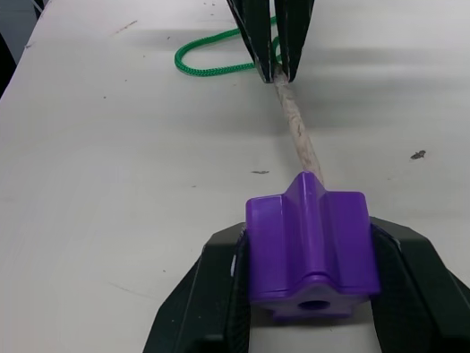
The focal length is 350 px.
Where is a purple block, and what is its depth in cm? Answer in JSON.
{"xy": [311, 255], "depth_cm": 7.3}
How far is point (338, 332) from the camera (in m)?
0.092
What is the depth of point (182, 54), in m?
0.154
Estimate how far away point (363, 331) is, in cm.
9.2
